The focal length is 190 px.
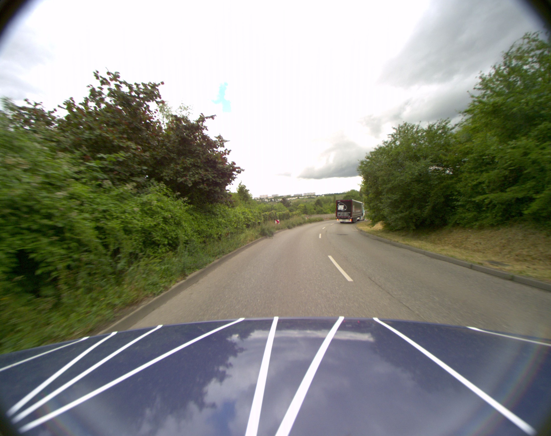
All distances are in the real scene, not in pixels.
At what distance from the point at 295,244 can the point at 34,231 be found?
33.1 feet

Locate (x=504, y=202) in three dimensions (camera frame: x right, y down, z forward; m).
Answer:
(7.41, -0.59, 6.29)

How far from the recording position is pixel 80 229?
3.17 meters

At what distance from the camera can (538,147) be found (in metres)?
5.53

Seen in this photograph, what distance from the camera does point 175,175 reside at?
6.51 meters

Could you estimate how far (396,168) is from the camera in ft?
37.5

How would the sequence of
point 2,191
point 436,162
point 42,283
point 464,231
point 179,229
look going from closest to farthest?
point 42,283, point 2,191, point 179,229, point 464,231, point 436,162

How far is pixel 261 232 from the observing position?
43.4ft

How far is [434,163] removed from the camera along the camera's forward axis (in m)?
10.2

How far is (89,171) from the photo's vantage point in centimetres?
440

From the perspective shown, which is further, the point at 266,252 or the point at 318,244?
the point at 318,244

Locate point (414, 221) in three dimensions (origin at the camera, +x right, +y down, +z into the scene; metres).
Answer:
(7.13, 0.09, 9.99)

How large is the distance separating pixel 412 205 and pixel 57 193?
43.1 ft

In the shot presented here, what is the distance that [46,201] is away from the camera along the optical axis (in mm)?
2857

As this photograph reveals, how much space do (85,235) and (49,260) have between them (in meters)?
0.49

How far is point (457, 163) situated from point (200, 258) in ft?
38.2

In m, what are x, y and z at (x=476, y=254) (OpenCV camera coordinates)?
(7.12, 1.21, 6.90)

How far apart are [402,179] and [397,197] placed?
109 centimetres

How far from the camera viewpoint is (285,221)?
25.5 meters

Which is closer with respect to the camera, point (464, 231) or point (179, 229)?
point (179, 229)

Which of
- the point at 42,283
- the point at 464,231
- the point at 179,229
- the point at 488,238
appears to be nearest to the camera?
the point at 42,283

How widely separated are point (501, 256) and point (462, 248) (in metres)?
1.42

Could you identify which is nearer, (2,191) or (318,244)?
(2,191)
